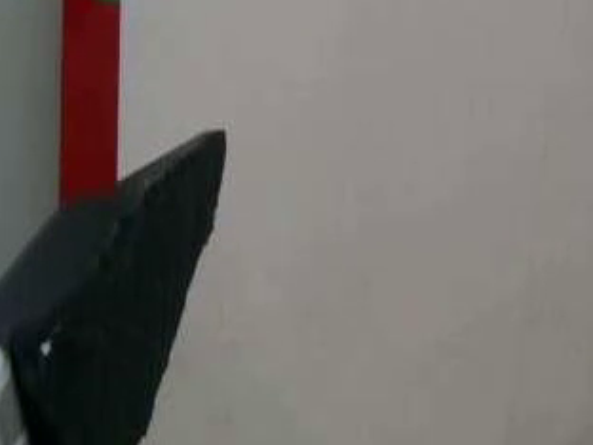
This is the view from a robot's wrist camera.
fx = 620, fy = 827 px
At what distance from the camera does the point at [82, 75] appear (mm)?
705
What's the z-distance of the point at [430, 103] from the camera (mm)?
444
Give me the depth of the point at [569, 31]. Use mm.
399
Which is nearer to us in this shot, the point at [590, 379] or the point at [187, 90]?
point at [590, 379]
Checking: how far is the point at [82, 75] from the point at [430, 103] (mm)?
418
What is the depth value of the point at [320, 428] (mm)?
522
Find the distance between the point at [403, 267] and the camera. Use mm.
473
